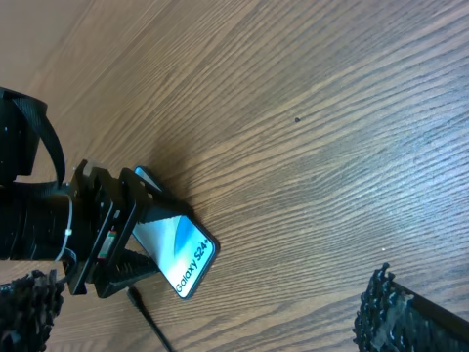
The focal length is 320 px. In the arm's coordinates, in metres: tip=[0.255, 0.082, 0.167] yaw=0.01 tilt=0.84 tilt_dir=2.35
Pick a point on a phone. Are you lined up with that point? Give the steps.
Phone: at (178, 242)
Where the gripper would land, going straight down: (361, 248)
Error right in the picture ~ -0.180 m
Error up in the picture ~ -0.004 m
Picture right, in the arm's axes = (cos(yaw), sin(yaw)) = (cos(0.01), sin(0.01)) = (1.000, 0.010)
Picture up, in the arm's axes = (-sin(yaw), cos(yaw)) = (-0.010, 1.000)
Move = error right * picture right + error up * picture up = -0.180 * (1.000, 0.010) + (-0.004) * (-0.010, 1.000) = (-0.180, -0.006) m
Goal = tip + move = (0.255, 0.082) + (-0.180, -0.006) = (0.075, 0.076) m
Distance to move = sqrt((-0.180)**2 + (-0.006)**2) = 0.180 m
Lined up (within 0.02 m)? 0.180 >= 0.02, so no
